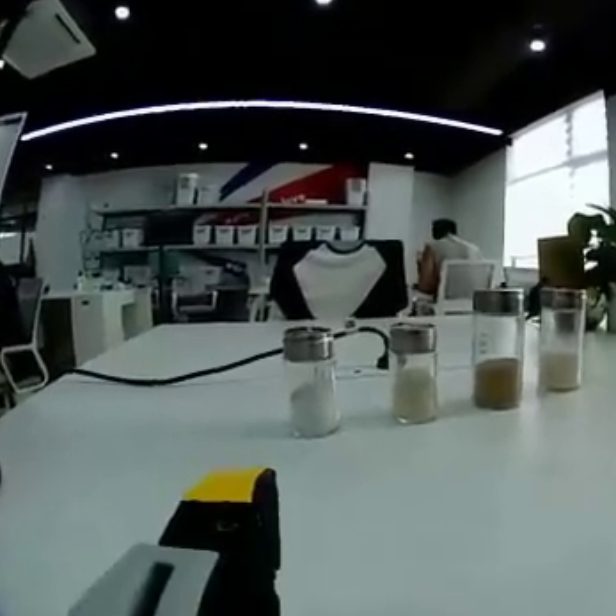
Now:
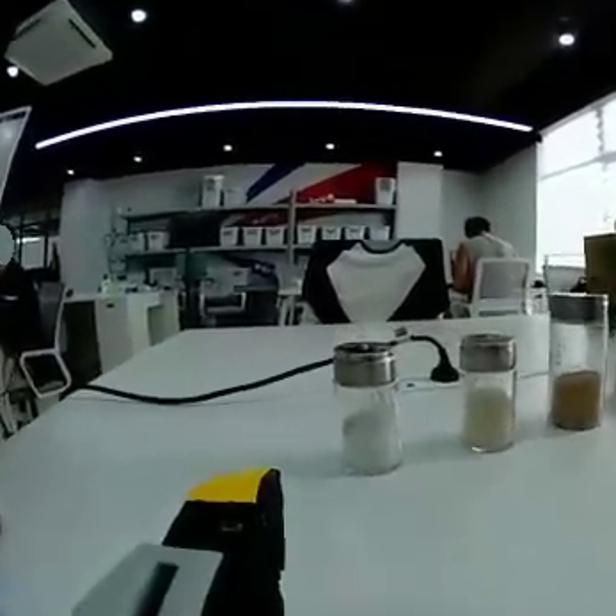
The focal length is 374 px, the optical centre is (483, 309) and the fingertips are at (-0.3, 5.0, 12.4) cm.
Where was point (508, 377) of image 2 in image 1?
[430, 359]
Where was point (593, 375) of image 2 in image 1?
[512, 361]
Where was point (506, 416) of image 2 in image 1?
[429, 392]
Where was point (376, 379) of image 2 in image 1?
[316, 355]
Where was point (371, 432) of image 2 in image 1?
[312, 402]
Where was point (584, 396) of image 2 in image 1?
[504, 380]
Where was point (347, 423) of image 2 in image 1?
[293, 395]
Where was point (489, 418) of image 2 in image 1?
[414, 393]
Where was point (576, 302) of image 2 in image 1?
[495, 296]
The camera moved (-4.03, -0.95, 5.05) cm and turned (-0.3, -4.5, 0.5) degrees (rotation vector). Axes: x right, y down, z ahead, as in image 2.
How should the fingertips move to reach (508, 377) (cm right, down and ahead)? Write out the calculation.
In image 1: (430, 359)
Lens distortion: small
Corrected for the turn = (430, 359) rotated by (0.3, 4.5, -0.5) degrees = (460, 357)
Disparity in x = 460 - 508 = -48 px
Pixels from centre = 460 - 483 = -23 px
Depth = (focal length × move right - pixels from centre × move ahead) / disparity = (374 × (-4.03) - (-23) × 5.05) / (-48) = (-1507.22 - (-116.15)) / (-48) = -1391.07 / (-48) = 29.0 cm
Right of the camera = (x - centre x) × depth / focal length = (508 - 483) × 29.0 / 374 = 1.9 cm
Down from the camera = (y - centre y) × depth / focal length = (377 - 309) × 29.0 / 374 = 5.3 cm
From the fingertips = (right, down, depth) - fingertips = (1.9, 5.3, 29.0) - (-0.3, 5.0, 12.4) = (2.2, 0.3, 16.6) cm
Would the fingertips close on that exact spot? no
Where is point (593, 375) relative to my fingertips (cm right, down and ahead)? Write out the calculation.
In image 1: (512, 361)
Lens distortion: too large to triangulate
Depth ≈ 32.0 cm
Right of the camera ≈ 9.9 cm
Down from the camera ≈ 5.9 cm
From the fingertips = (right, down, depth) - fingertips = (9.9, 5.9, 32.0) - (-0.3, 5.0, 12.4) = (10.2, 0.9, 19.6) cm
Would the fingertips close on that exact spot? no
